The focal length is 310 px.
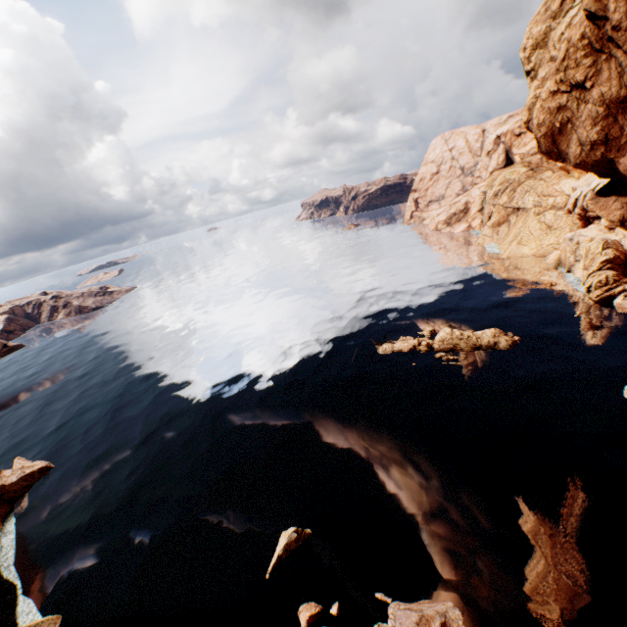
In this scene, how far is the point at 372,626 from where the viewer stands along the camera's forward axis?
750 inches

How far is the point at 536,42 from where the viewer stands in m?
20.0

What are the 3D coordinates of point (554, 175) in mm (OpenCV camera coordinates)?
(50937, -29033, 66125)

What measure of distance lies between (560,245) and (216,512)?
7116 cm

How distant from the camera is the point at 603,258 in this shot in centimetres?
4053

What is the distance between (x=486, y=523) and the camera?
22.5m

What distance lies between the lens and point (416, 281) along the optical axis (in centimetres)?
6656

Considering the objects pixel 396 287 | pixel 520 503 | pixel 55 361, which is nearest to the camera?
pixel 520 503

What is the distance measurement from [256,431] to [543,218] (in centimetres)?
6829

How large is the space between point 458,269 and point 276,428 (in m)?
51.3

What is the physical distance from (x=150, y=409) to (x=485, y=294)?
188 feet

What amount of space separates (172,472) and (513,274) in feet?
205

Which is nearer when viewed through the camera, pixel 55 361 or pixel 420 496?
pixel 420 496

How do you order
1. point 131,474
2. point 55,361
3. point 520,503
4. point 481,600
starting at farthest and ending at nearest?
point 55,361, point 131,474, point 520,503, point 481,600

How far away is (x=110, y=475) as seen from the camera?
36781 millimetres

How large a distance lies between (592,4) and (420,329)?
126ft

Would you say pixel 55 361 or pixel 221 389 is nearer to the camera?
pixel 221 389

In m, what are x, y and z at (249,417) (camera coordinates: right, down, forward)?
(-8.16, 13.27, 39.88)

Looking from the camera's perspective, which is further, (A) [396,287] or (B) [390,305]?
(A) [396,287]

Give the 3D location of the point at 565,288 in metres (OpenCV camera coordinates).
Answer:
(39.20, -3.88, 48.72)

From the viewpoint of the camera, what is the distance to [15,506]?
36.2 m

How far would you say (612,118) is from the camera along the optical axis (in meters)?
15.6

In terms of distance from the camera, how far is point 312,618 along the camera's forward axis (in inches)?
784
